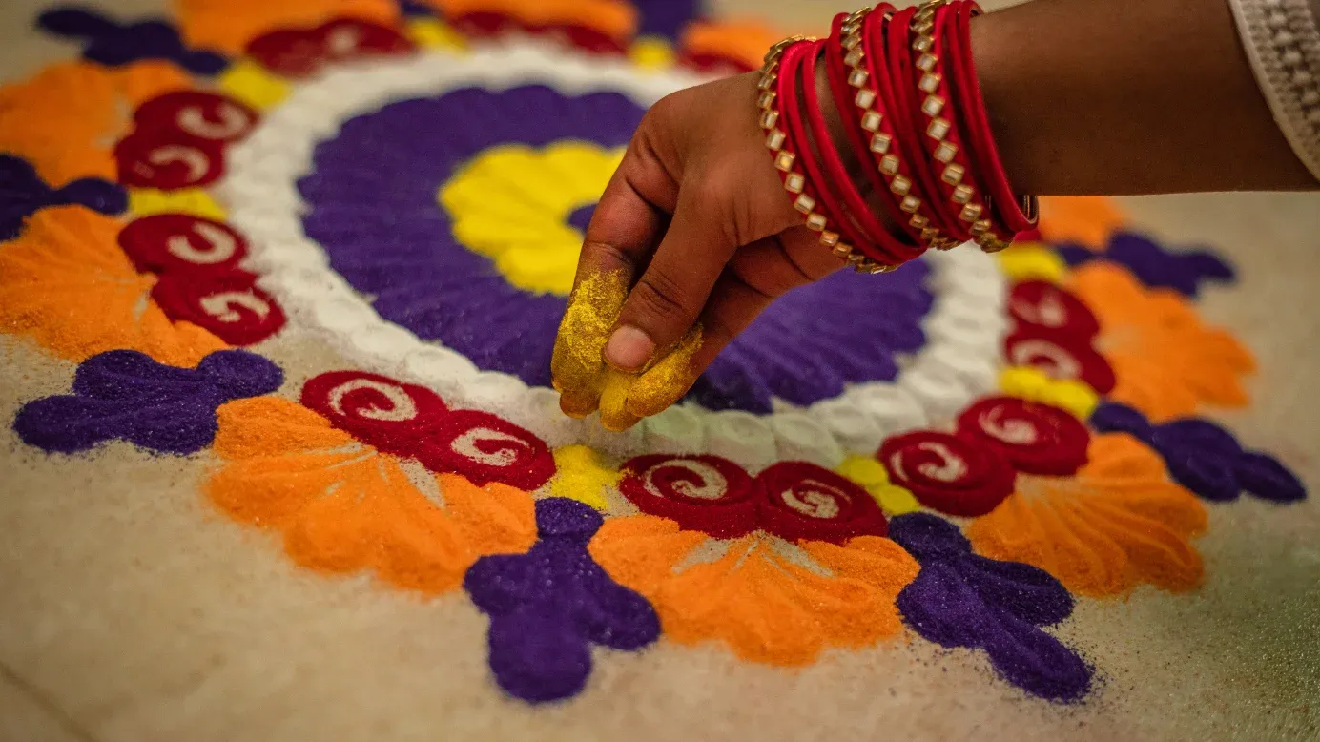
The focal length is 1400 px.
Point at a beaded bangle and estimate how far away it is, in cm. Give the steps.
Location: (845, 184)
Edges: (805, 68), (884, 263)
Size in the image = sqrt((884 - 805)^2 + (263 - 68)^2) = 210 px
True size: about 6.2 cm
Depth = focal length * true size / size in the image = 1400 * 6.2 / 210 = 41.3 cm
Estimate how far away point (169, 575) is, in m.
0.38
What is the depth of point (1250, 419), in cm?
56.7
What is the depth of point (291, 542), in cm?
39.9
